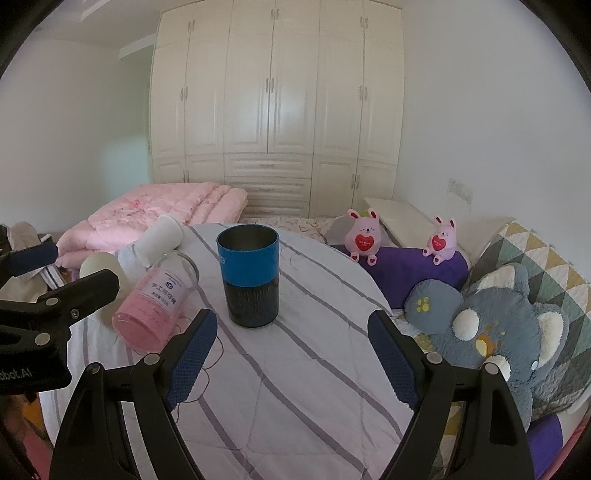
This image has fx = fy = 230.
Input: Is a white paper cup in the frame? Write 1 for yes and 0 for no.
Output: 1
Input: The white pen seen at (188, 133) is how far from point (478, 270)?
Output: not in the image
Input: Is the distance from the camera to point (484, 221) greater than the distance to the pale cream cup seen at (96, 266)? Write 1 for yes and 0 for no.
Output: 1
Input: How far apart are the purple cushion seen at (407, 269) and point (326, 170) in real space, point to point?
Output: around 144.8 centimeters
